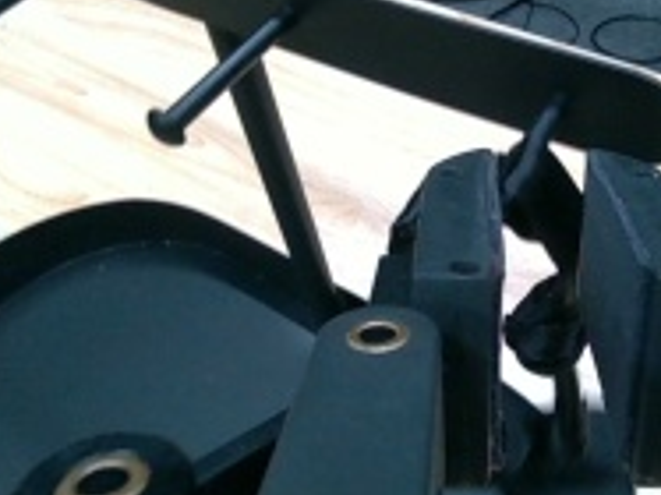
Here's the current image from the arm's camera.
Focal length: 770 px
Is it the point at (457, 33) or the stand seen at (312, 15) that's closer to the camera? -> When the point at (457, 33) and the stand seen at (312, 15) are compared by distance to the camera, the closer is the point at (457, 33).
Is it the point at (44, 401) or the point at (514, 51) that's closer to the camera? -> When the point at (44, 401) and the point at (514, 51) are compared by distance to the camera, the closer is the point at (514, 51).
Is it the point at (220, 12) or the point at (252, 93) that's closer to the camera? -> When the point at (220, 12) and the point at (252, 93) are compared by distance to the camera, the closer is the point at (220, 12).
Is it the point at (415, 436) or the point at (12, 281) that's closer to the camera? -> When the point at (415, 436) and the point at (12, 281) are compared by distance to the camera, the closer is the point at (415, 436).
